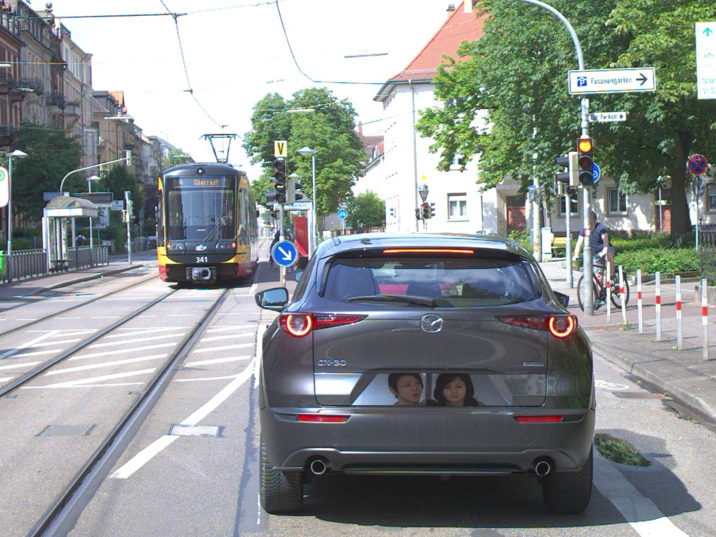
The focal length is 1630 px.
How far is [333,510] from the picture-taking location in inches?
333

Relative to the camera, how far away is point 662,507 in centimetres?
943

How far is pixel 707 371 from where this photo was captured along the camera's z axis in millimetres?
16982

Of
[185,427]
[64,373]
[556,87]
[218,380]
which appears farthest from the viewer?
[556,87]

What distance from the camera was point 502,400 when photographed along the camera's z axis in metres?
8.16

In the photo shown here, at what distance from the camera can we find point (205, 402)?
14.7m

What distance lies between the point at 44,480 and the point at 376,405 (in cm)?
291

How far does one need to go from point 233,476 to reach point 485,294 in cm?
247

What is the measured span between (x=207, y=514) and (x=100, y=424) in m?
4.54

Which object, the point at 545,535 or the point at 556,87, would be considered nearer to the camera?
the point at 545,535

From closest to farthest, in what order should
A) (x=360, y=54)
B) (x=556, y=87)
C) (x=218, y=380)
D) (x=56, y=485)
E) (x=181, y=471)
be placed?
(x=56, y=485) < (x=181, y=471) < (x=218, y=380) < (x=556, y=87) < (x=360, y=54)

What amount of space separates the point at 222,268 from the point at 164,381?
90.0 feet

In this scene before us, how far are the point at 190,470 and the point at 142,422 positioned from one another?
252cm

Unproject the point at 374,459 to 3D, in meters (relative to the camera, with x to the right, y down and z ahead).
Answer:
(0.08, 0.95, 8.11)

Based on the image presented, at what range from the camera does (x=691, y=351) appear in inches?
753

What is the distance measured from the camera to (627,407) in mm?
14817

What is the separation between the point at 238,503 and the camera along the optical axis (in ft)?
30.7

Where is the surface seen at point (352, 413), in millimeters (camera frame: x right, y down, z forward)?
(-27, 724, 8147)

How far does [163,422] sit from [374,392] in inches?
208

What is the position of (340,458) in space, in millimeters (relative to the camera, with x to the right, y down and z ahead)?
(-86, 947, 8142)

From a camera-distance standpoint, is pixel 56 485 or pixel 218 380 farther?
pixel 218 380

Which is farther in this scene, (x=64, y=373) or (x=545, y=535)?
(x=64, y=373)

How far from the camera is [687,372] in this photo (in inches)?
673
